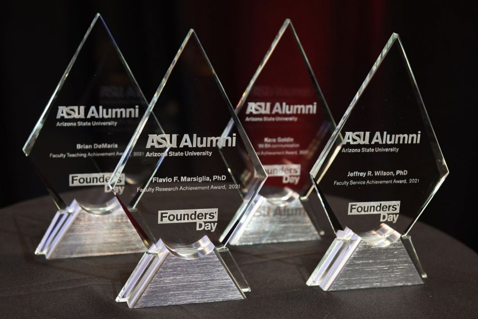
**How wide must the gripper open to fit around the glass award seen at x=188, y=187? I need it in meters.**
0.132

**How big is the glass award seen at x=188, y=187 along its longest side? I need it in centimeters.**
24.4

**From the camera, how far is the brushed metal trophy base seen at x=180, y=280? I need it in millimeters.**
749

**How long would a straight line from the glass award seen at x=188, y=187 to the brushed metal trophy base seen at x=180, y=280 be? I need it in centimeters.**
8.3

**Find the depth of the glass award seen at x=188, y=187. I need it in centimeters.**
75.7

